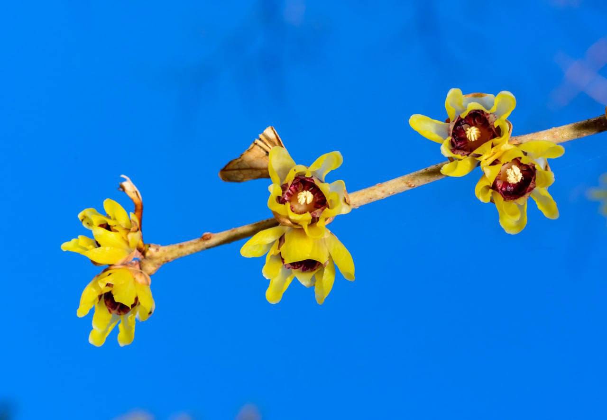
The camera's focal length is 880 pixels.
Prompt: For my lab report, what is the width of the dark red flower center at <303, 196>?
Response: around 0.4 inches

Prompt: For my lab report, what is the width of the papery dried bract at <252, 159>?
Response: around 0.3 inches

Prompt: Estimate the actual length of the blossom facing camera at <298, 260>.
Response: around 0.9 inches

